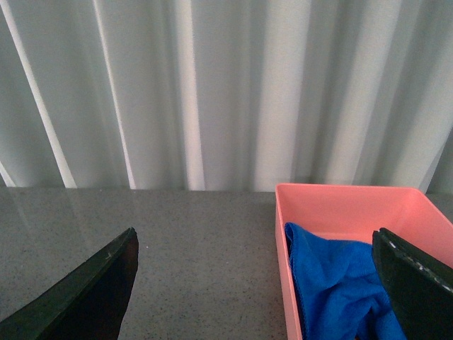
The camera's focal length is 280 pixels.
### how much sideways and how much vertical for the gripper to target the blue towel at (332, 282)
Report lengths in cm.
right: 12.5, down: 22.5

### Moving forward 28 centimeters along where it's aimed, does the hand stay short of the blue towel at (332, 282)?
nope

